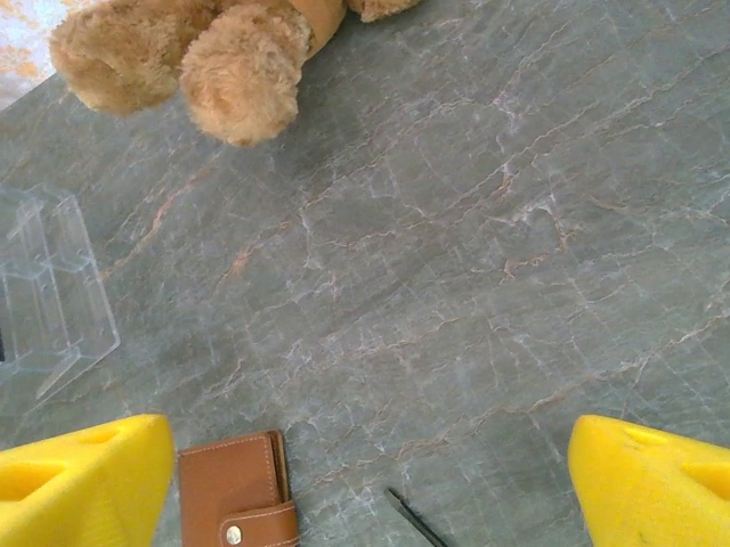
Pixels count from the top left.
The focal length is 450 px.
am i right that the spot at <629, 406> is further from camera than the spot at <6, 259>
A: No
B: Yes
A
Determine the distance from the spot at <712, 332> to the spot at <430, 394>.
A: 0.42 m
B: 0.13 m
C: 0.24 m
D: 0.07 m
B
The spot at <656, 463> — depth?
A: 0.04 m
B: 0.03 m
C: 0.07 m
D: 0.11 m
C
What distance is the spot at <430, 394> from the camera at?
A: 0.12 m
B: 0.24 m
B
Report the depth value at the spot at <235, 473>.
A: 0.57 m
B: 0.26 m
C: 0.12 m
B
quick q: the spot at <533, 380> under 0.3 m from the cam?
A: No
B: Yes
B
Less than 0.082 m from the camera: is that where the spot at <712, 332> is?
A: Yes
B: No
B
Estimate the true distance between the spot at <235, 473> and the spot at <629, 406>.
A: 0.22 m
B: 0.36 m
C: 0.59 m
A
